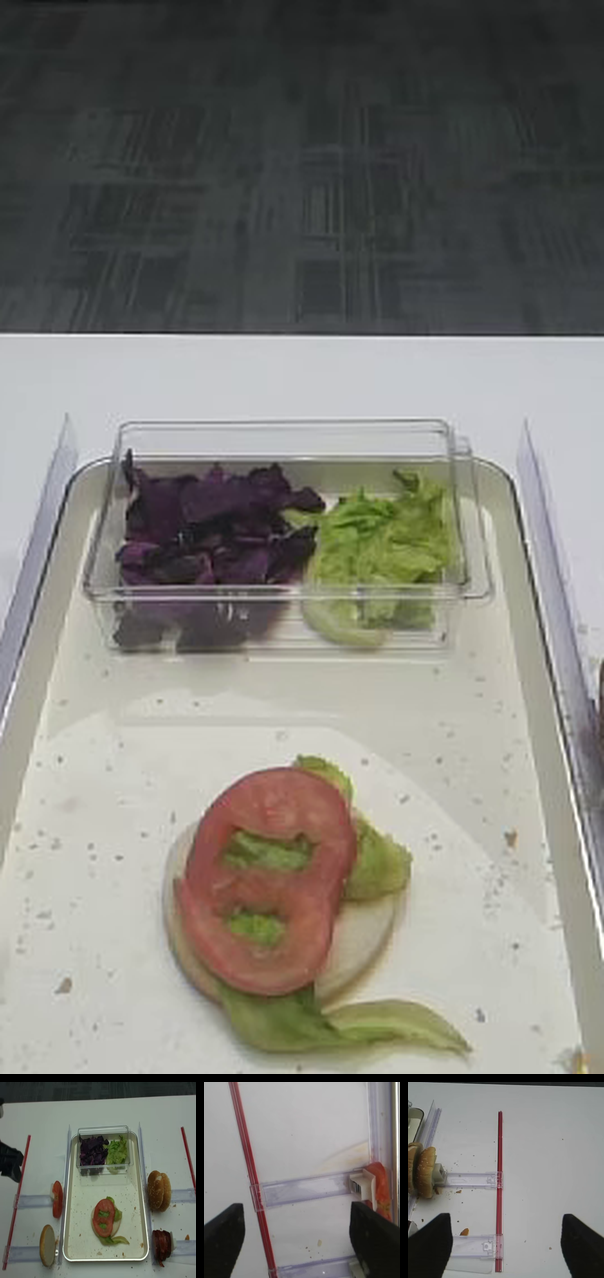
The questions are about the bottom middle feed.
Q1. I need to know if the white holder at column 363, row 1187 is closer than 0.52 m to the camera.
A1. Yes.

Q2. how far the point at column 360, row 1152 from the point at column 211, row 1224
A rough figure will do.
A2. 0.22 m.

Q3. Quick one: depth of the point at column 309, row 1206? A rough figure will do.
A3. 0.29 m.

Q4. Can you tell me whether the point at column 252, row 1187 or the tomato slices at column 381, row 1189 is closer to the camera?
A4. The tomato slices at column 381, row 1189.

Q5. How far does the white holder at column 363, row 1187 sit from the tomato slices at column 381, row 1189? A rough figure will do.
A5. 0.02 m.

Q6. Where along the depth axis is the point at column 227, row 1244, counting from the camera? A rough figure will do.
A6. 0.10 m.

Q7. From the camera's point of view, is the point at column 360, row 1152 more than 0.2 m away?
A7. Yes.

